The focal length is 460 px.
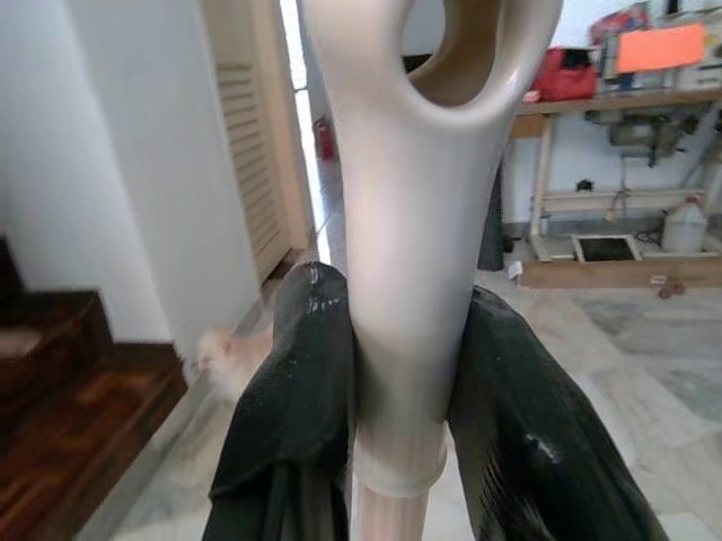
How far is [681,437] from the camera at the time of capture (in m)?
1.044

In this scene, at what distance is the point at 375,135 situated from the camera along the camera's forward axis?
0.199ft

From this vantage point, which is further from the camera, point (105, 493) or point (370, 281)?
point (105, 493)

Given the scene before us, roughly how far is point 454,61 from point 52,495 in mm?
1090

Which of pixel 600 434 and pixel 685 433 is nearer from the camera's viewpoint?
pixel 600 434

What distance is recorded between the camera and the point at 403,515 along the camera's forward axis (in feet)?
0.372

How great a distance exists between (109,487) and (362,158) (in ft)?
3.703

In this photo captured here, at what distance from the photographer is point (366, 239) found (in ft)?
0.223

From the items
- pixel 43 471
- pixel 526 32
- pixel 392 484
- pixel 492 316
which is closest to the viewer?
pixel 526 32

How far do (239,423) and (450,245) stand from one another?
0.039 meters

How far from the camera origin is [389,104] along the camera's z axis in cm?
5.9

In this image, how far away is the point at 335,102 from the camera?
0.062 m

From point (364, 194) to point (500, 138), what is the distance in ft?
0.065

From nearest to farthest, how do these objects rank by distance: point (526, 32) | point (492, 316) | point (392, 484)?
point (526, 32)
point (492, 316)
point (392, 484)

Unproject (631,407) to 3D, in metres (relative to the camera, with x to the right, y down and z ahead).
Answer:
(0.656, 0.346, 1.135)

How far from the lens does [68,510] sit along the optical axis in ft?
2.804

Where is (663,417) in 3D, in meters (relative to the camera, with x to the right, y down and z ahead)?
(0.714, 0.360, 1.101)

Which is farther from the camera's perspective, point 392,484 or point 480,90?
point 392,484

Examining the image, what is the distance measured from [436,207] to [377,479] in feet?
0.229

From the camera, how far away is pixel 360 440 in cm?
9.4

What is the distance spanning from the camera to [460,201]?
0.209 ft

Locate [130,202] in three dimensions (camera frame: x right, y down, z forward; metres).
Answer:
(-0.534, -0.149, 1.040)

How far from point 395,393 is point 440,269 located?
2.6 cm
